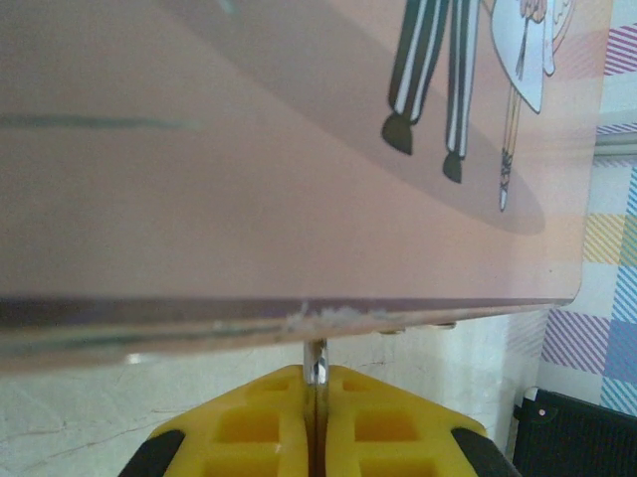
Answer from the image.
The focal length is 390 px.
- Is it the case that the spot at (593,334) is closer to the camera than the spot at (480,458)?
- no
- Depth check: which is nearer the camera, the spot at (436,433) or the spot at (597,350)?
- the spot at (436,433)
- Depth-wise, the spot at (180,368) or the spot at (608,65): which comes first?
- the spot at (180,368)
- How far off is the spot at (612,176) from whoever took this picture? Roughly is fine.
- 26 inches
